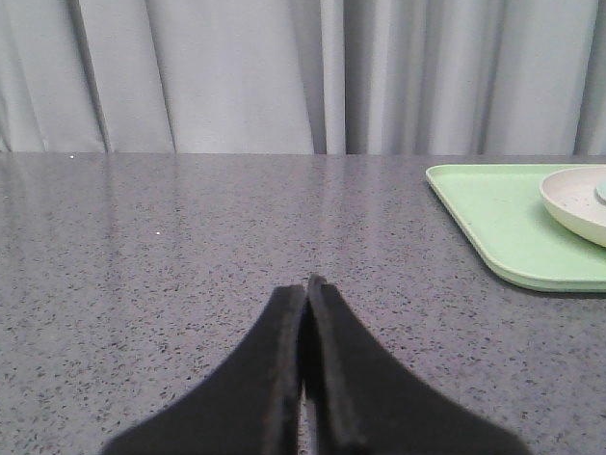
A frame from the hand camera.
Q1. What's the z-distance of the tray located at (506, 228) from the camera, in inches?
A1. 15.9

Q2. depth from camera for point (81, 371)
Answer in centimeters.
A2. 24.6

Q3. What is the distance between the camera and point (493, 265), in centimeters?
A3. 31.9

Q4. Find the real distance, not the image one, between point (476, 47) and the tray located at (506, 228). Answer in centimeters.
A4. 31.5

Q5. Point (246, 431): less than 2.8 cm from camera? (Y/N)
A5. N.

